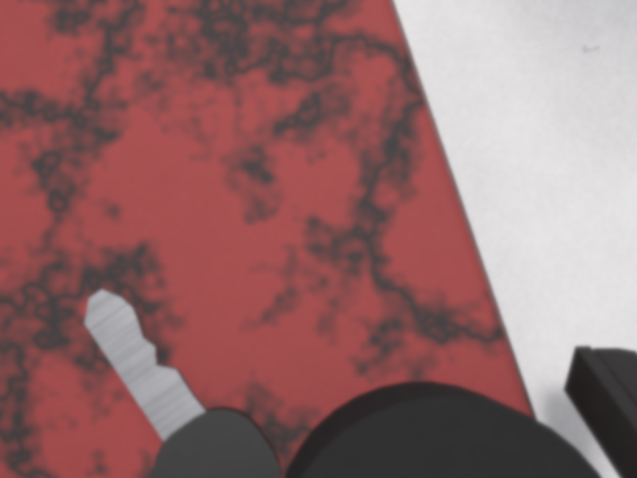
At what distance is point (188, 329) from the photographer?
10.1cm

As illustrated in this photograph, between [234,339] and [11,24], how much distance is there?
2.66 inches

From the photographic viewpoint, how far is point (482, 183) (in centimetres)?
10.4

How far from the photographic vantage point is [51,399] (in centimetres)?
9.9

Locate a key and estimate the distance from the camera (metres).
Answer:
(188,432), 0.096 metres

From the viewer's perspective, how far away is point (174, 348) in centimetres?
10.1

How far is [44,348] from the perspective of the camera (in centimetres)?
10.0

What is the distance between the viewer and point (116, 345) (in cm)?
9.8

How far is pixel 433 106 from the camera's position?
0.345 ft

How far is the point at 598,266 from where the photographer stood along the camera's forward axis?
0.340ft

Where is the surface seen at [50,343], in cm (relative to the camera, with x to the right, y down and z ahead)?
(-4.5, 1.7, 10.0)

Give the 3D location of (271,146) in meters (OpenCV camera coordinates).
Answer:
(-0.008, -0.016, 0.105)
